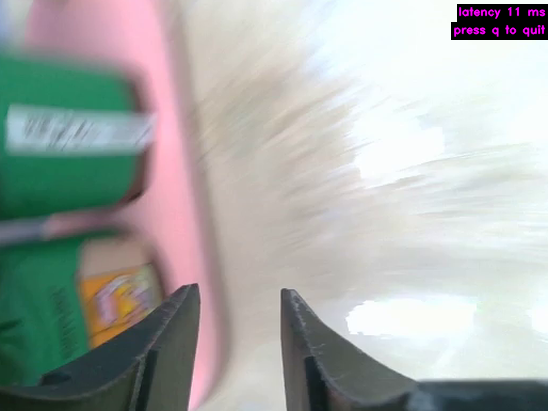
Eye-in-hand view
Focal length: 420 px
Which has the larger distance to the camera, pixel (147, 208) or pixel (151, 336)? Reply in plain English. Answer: Looking at pixel (147, 208) and pixel (151, 336), the one further back is pixel (147, 208).
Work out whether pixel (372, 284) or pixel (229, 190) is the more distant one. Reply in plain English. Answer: Out of pixel (372, 284) and pixel (229, 190), the one further from the camera is pixel (229, 190).
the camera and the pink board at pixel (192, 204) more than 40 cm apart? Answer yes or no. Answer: no
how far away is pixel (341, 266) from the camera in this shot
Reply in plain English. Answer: In camera coordinates, pixel (341, 266) has a depth of 27.2 cm.
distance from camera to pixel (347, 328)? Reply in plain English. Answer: From the viewpoint of this photo, pixel (347, 328) is 27.3 cm away.
